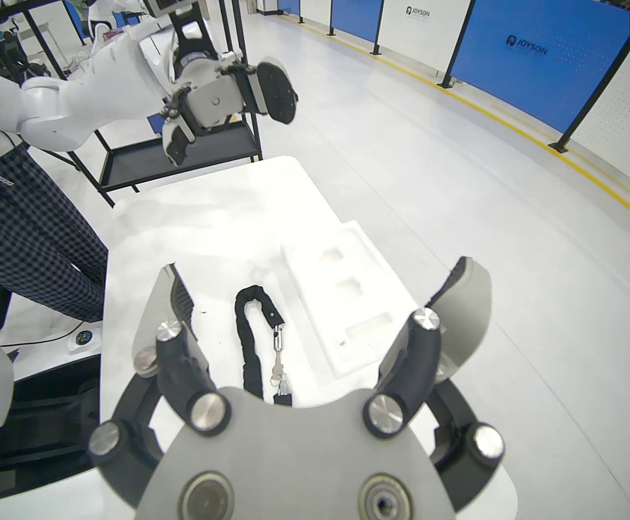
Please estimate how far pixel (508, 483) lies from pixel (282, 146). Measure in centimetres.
About 201.1 cm.
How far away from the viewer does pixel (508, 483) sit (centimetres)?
It's roughly 32.3 cm from the lens.
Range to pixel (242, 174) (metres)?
Estimated at 0.760 m.
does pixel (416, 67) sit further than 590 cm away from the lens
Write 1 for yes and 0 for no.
0
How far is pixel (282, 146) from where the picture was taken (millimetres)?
About 1858 mm.
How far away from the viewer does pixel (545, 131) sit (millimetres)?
Maybe 1920 mm.
